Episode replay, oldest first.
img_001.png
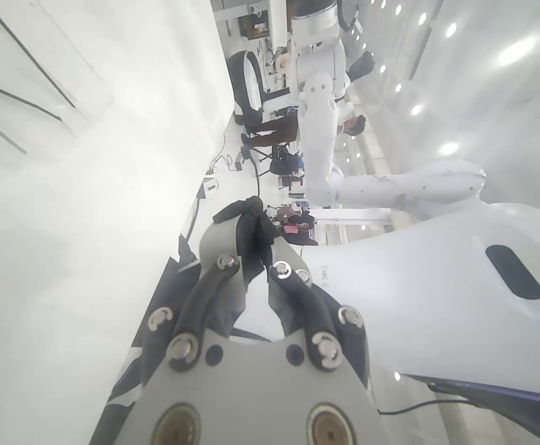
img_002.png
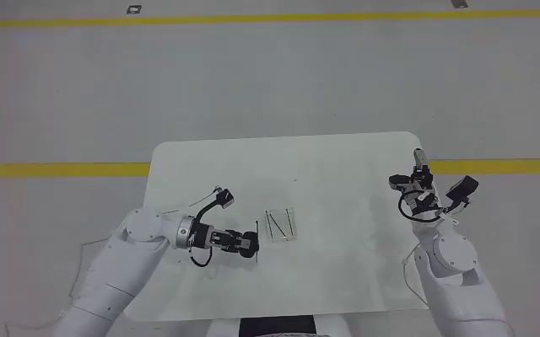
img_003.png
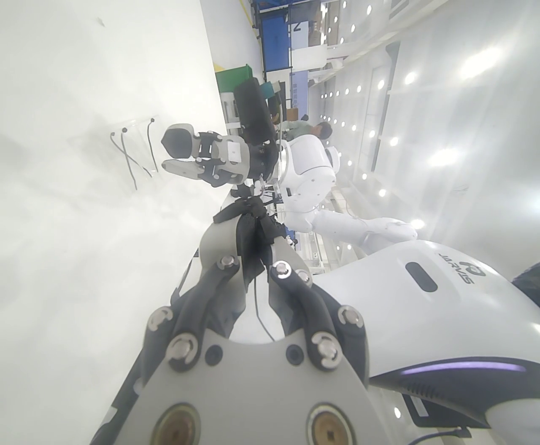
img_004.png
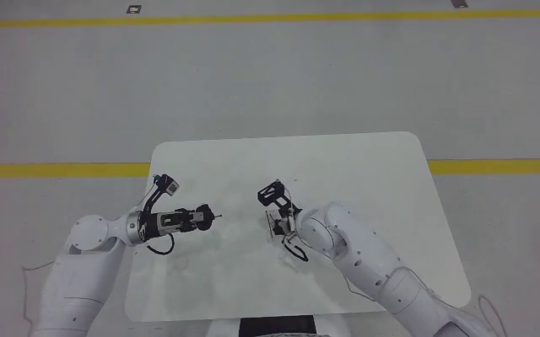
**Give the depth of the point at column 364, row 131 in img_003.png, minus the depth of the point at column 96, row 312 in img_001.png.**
17.4 feet

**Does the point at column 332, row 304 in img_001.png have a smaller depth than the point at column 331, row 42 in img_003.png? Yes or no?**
Yes

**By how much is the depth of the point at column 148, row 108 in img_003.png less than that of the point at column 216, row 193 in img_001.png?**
5.3 feet

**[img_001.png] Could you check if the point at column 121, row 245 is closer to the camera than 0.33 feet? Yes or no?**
No

